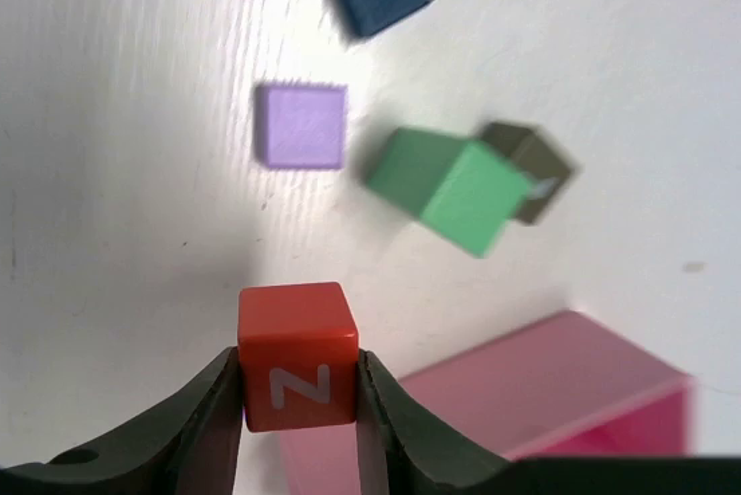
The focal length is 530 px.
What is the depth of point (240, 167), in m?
0.204
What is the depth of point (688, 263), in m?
0.276
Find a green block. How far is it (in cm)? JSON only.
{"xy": [449, 181], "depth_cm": 16.3}
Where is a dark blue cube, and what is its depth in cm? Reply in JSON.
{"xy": [378, 0], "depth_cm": 17.9}
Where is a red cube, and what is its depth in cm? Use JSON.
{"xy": [298, 336], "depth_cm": 12.8}
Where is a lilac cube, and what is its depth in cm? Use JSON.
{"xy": [300, 116], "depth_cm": 18.8}
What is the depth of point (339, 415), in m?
0.139
